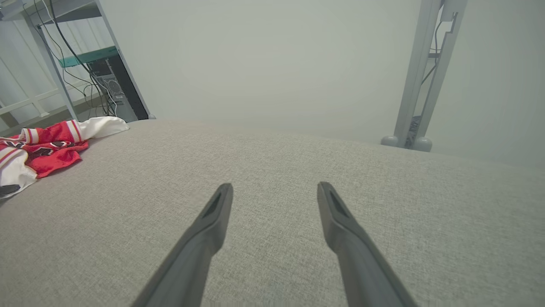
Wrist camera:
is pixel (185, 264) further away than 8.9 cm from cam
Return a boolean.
false
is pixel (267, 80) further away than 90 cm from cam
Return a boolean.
false
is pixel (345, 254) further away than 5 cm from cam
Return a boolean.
true
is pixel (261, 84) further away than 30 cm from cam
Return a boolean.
true
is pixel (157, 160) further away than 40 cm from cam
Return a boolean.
false
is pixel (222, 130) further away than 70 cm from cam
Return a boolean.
false
